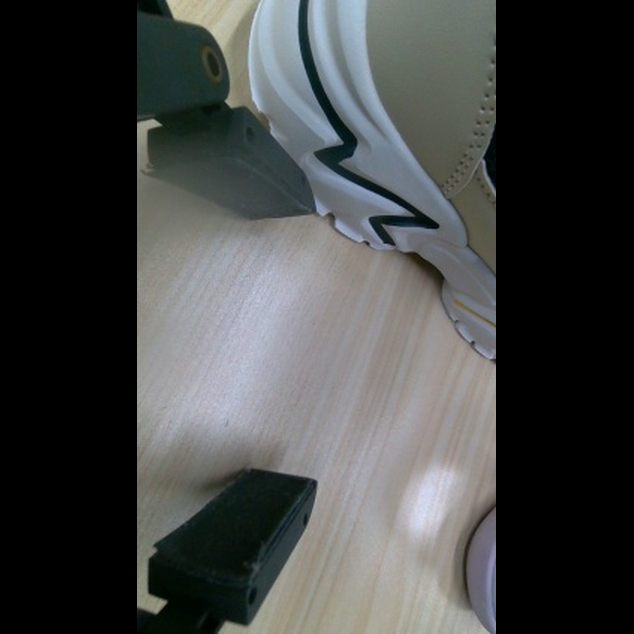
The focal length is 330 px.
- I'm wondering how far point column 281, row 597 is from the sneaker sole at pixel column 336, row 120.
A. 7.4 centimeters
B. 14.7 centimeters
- B
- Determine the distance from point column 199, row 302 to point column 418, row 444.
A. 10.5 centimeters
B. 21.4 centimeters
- A
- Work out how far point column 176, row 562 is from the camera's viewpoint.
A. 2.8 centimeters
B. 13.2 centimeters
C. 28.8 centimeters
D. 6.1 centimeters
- D
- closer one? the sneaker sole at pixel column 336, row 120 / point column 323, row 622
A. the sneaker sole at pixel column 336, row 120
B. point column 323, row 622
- A
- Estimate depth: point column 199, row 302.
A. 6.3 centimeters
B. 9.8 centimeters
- B
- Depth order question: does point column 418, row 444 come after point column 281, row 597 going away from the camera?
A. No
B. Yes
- B
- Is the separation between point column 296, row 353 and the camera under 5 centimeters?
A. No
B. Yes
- A
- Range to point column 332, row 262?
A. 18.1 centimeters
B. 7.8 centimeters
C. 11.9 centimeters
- C
